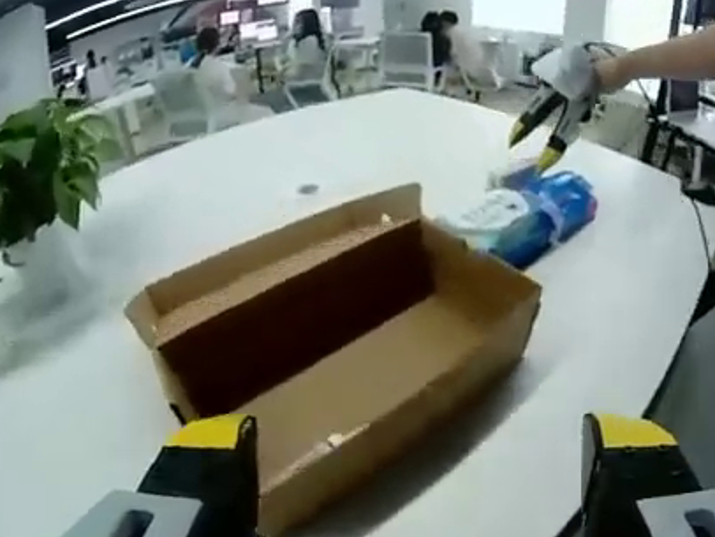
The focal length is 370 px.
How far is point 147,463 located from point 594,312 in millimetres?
497

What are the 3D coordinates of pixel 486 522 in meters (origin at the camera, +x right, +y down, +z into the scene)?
(0.088, 0.191, 0.219)

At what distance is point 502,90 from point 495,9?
1616 millimetres

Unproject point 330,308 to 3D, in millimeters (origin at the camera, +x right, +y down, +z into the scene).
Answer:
(-27, 39, 358)

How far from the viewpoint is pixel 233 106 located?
2288 mm

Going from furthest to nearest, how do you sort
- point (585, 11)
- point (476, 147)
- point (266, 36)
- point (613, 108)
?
1. point (585, 11)
2. point (266, 36)
3. point (613, 108)
4. point (476, 147)

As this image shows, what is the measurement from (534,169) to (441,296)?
0.988ft

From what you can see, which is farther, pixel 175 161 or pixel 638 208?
pixel 175 161

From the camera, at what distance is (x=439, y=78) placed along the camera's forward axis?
118.51 inches

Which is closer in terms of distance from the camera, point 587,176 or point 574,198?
point 574,198

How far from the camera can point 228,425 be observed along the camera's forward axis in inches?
4.08

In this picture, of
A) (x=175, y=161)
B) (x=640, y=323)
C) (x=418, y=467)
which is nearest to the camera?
(x=418, y=467)

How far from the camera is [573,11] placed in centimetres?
349.8

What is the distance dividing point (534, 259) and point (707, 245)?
1.171 feet

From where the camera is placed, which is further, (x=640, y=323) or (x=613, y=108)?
(x=613, y=108)

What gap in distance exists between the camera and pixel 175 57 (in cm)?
445.9

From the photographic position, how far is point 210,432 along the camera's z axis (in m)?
0.100

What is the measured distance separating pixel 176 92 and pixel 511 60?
12.673 ft

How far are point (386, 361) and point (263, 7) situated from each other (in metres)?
3.779

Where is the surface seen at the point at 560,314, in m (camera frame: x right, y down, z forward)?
(0.224, 0.053, 0.370)

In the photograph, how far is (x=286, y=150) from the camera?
2.743ft

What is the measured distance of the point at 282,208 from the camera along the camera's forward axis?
60.7 centimetres

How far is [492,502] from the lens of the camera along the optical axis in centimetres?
23.0
